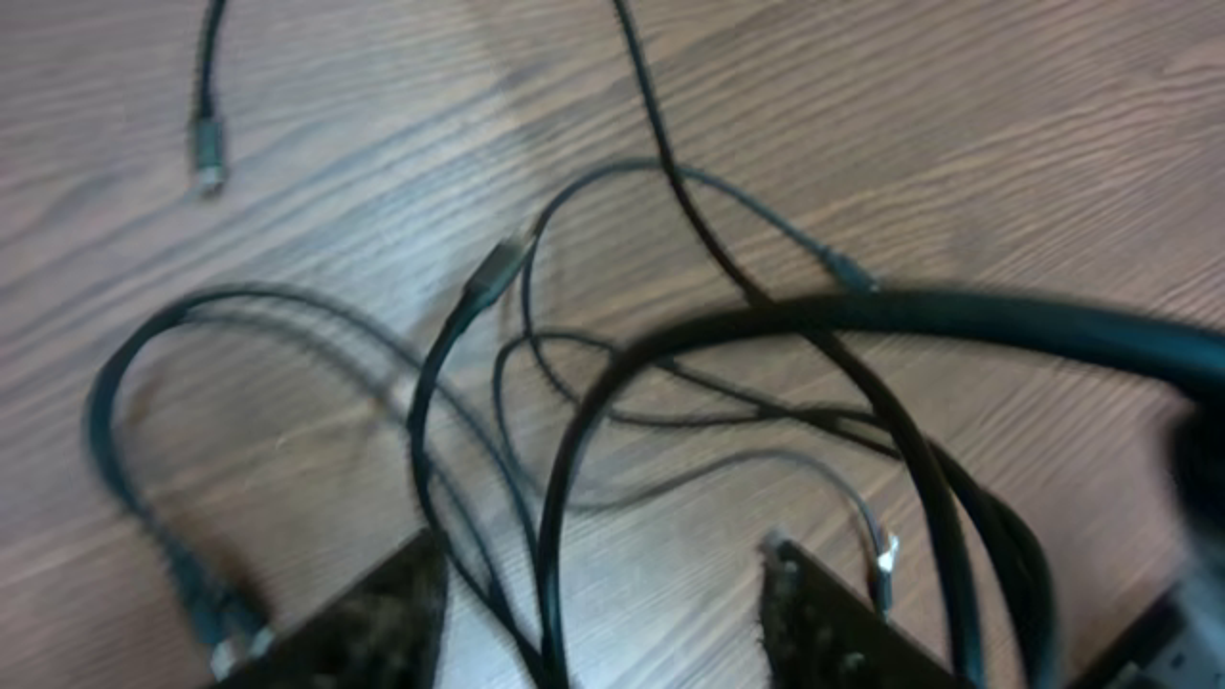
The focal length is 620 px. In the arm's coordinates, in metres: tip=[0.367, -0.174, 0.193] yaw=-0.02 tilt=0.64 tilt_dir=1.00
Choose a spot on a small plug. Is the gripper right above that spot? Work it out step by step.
Small plug: at (205, 125)
Going straight down, the gripper lands at: (451, 449)
Error right in the image: about -0.102 m
Error up in the image: about 0.134 m
Image right, in the arm's axes = (cos(yaw), sin(yaw)) = (cos(-0.02), sin(-0.02)) = (1.000, -0.020)
Image up, in the arm's axes = (-sin(yaw), cos(yaw)) = (0.020, 1.000)
Move = error right * image right + error up * image up = -0.102 * (1.000, -0.020) + 0.134 * (0.020, 1.000) = (-0.099, 0.136) m
Goal = tip + move = (0.367, -0.174) + (-0.099, 0.136) = (0.268, -0.038) m
Distance to move = sqrt((-0.099)^2 + 0.136^2) = 0.168 m
Lined up (within 0.02 m)? 0.168 >= 0.02, so no
